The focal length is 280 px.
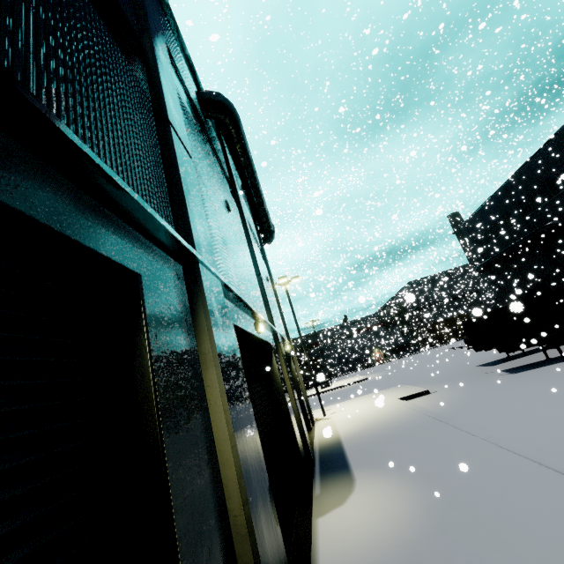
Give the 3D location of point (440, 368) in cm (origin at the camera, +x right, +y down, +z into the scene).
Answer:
(1516, 832, 2703)

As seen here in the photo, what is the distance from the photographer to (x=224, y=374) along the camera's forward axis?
337cm

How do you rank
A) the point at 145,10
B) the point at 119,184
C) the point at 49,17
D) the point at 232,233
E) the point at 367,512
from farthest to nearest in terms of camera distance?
the point at 232,233 → the point at 367,512 → the point at 145,10 → the point at 49,17 → the point at 119,184

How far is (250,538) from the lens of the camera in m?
2.76

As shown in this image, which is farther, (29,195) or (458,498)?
(458,498)

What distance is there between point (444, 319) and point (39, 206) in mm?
75174

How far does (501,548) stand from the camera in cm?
411

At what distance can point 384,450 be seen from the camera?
9.37 meters

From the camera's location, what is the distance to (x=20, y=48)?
193 cm

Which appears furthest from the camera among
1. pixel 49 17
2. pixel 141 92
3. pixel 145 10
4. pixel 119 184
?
pixel 145 10

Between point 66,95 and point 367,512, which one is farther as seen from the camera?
point 367,512

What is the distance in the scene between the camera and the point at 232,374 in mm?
3670

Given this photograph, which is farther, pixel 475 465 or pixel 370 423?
pixel 370 423

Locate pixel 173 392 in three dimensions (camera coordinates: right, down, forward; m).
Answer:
(-0.97, 0.99, 2.51)

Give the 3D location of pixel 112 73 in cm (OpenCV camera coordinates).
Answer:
(-203, -249, 337)

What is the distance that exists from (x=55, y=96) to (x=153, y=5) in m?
6.48

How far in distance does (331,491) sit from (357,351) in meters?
60.6

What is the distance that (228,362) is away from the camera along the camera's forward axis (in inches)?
145

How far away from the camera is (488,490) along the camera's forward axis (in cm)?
555

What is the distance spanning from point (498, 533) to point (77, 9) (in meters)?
8.90

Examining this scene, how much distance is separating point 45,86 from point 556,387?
16.9 m

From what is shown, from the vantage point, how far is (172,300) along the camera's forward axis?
308 cm

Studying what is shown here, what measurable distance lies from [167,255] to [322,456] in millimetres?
10469
